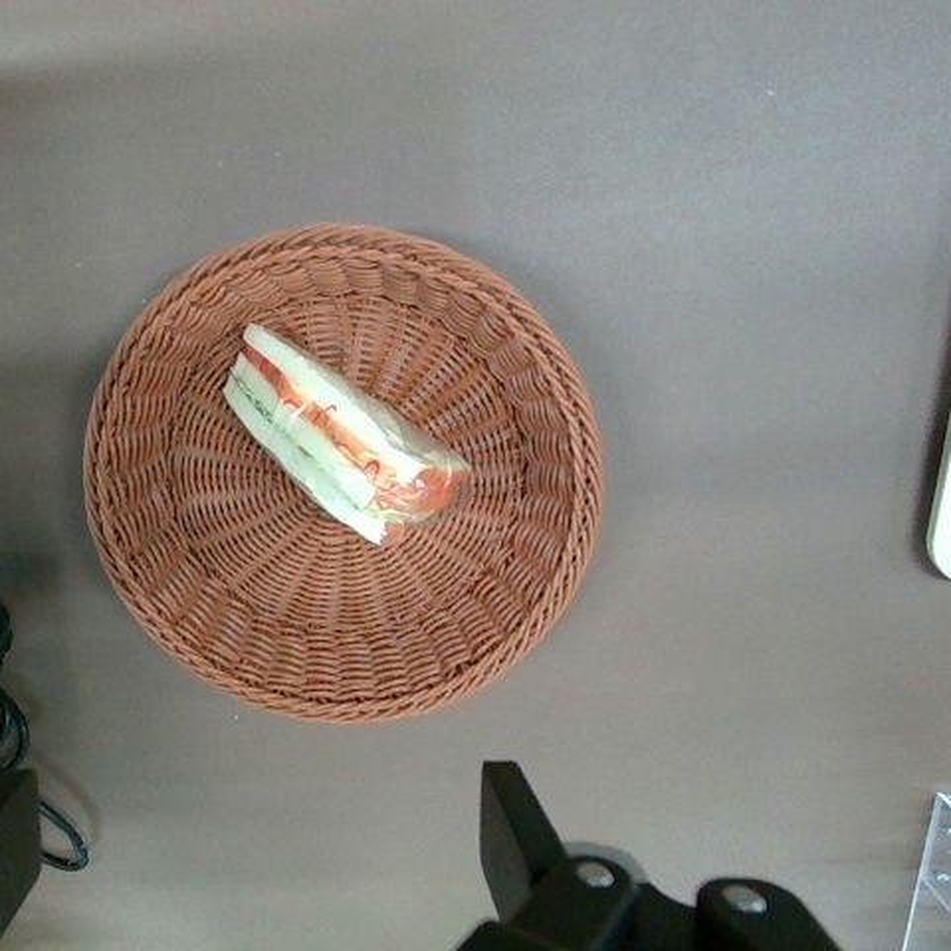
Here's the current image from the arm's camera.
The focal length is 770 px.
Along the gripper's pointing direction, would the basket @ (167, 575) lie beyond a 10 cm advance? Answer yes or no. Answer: Yes
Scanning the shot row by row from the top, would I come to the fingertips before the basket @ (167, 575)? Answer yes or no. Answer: No.
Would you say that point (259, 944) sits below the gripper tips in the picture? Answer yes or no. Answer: Yes.
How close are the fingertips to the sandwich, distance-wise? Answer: 22.5 cm from the fingertips.
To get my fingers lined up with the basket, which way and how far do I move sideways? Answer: Best guess: 11.1 cm to the left.
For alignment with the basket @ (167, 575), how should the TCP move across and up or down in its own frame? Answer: The gripper should go 11.1 cm to the left and 5.4 cm down.
